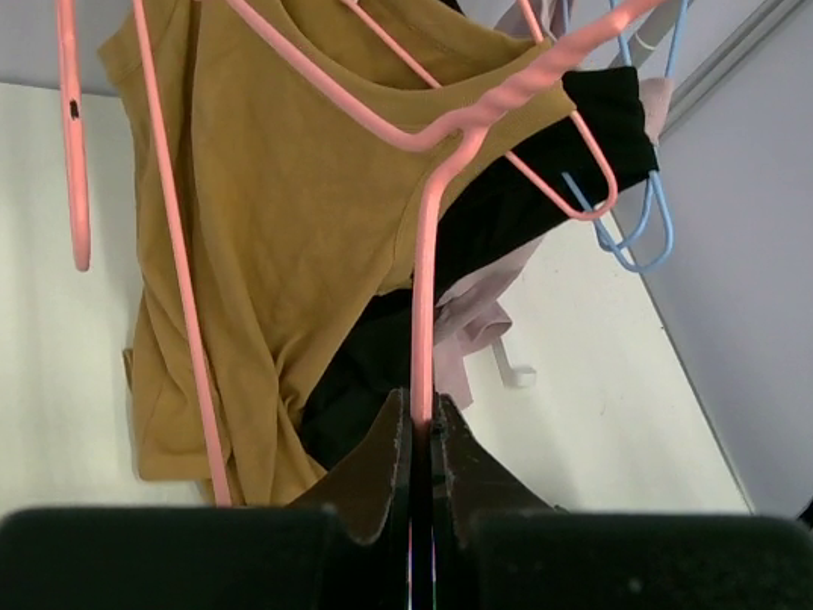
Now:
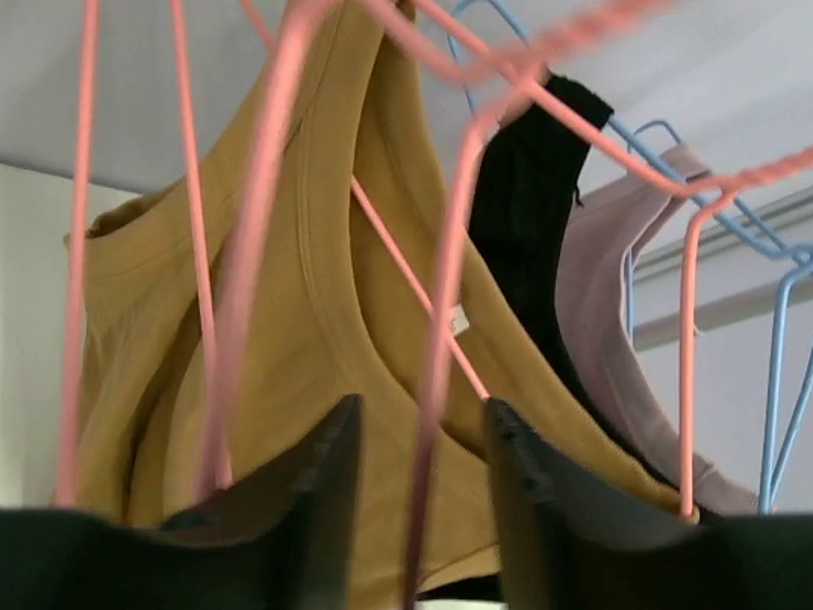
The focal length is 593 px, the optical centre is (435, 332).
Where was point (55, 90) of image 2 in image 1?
[98, 4]
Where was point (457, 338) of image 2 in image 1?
[355, 0]
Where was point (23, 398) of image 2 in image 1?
[118, 242]
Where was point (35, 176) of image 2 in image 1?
[108, 99]
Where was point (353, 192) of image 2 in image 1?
out of view
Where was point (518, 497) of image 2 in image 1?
on the gripper
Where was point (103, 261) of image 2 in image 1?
[124, 55]
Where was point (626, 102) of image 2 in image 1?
out of view
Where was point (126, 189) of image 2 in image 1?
hidden
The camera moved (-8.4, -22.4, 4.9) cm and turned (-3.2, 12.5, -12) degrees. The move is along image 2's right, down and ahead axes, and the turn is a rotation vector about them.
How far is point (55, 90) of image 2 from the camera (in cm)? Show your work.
In image 1: (98, 4)
Lens distortion: small
With the camera's turn undone = (98, 4) rotated by (3.2, -12.5, 12) degrees = (-17, -190)
Disparity in y = -190 − 90 = -280 px
Pixels from centre = -190 − 332 = -522 px
Depth = (focal length × move down − pixels from centre × move ahead) ÷ disparity = (593 × (-22.4) − (-522) × 4.9) ÷ (-280) = (-13283.2 − (-2557.8)) ÷ (-280) = -10725.4 ÷ (-280) = 38.3 cm
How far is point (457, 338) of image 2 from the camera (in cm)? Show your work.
In image 1: (355, 0)
Lens distortion: small
With the camera's turn undone = (355, 0) rotated by (3.2, -12.5, 12) degrees = (295, -85)
Disparity in y = -85 − 338 = -423 px
Pixels from centre = -85 − 332 = -417 px
Depth = (focal length × move down − pixels from centre × move ahead) ÷ disparity = (593 × (-22.4) − (-417) × 4.9) ÷ (-423) = (-13283.2 − (-2043.3)) ÷ (-423) = -11239.9 ÷ (-423) = 26.6 cm
